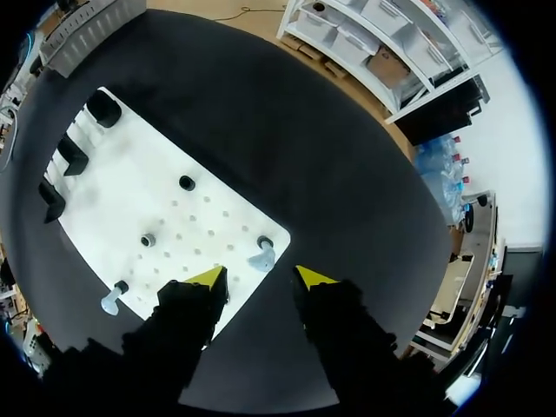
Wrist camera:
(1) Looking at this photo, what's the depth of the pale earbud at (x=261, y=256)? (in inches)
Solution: About 4.9 in from the camera.
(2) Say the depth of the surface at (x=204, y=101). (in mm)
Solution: Roughly 159 mm.
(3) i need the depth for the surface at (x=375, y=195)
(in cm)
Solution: 19.0 cm, roughly.
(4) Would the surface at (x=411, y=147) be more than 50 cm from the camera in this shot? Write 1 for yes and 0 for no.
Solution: 1
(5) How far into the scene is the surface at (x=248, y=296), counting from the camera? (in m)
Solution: Somewhere near 0.147 m.
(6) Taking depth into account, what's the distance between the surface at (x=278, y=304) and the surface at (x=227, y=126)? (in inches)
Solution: Around 7.0 in.
